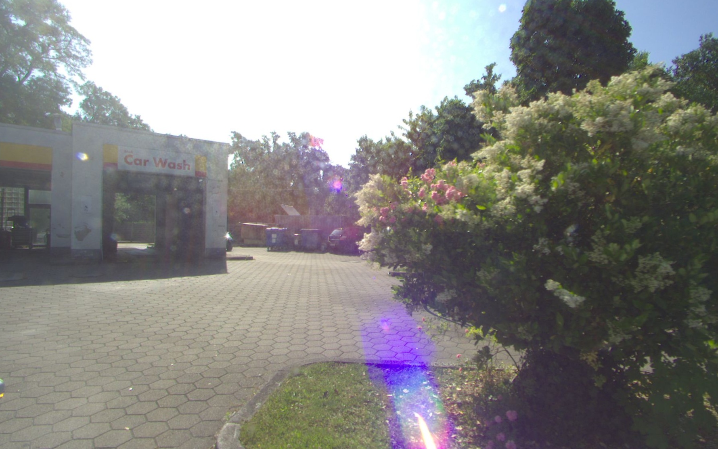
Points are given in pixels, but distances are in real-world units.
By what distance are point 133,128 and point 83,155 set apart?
185cm

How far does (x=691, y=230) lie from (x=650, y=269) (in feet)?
0.98

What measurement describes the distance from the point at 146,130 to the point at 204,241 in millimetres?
4466

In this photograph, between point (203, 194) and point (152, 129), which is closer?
point (152, 129)

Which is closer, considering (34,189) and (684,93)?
(684,93)

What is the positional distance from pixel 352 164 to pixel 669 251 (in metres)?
25.1

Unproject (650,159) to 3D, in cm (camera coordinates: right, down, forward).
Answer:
(157, -34, 216)

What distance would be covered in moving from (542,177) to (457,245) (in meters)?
0.65

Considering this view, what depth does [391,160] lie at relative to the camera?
25.5 meters

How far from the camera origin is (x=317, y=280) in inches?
370

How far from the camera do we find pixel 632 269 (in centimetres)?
197

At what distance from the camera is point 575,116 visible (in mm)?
2337

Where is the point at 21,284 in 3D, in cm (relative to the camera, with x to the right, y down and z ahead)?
(-680, 115, 790)

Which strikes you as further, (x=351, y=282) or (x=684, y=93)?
(x=351, y=282)

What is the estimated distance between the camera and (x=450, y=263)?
8.37 ft

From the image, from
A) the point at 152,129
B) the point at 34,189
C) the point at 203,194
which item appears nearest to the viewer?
the point at 152,129

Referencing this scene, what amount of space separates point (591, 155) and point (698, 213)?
59cm

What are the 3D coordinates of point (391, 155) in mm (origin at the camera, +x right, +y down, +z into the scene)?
(2140, -4333, 26027)

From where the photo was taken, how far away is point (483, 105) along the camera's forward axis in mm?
3082

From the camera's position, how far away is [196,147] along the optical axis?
1549cm

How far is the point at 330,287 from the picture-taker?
8521 millimetres

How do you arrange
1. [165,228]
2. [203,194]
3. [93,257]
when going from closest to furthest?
[93,257] < [203,194] < [165,228]

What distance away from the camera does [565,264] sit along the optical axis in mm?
2071
